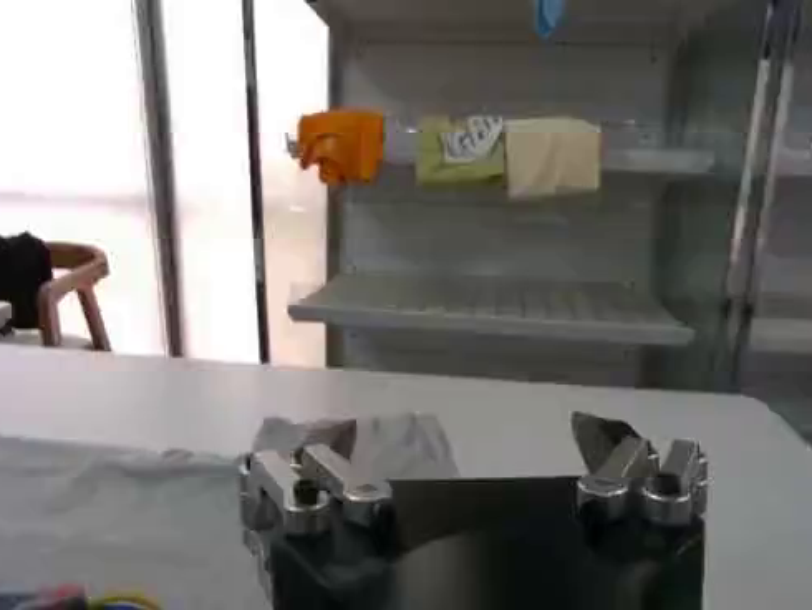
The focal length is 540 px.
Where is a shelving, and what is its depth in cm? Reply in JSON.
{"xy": [512, 307], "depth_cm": 126.2}
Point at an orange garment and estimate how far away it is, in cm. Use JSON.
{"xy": [340, 135], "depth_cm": 111.8}
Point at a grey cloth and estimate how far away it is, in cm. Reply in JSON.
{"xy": [42, 513], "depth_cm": 38.4}
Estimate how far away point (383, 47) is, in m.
1.47
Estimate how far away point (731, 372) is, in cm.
107.0
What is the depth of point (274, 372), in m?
0.66
